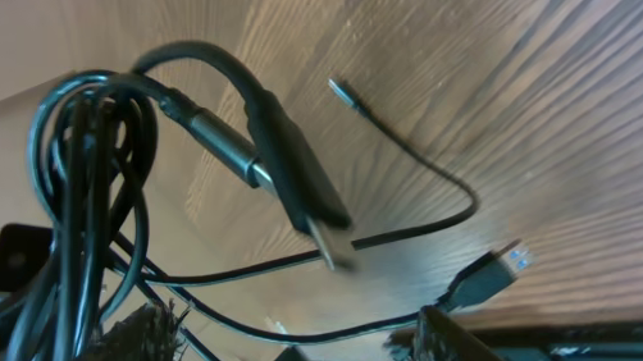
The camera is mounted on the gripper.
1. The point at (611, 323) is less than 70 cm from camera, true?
Yep
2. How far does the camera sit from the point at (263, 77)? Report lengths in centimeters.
41.4 cm or so.
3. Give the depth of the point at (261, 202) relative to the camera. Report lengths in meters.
0.593 m from the camera.
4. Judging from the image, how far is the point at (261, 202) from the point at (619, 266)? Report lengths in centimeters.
It's about 42.1 cm.
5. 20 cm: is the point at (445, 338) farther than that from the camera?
Nope
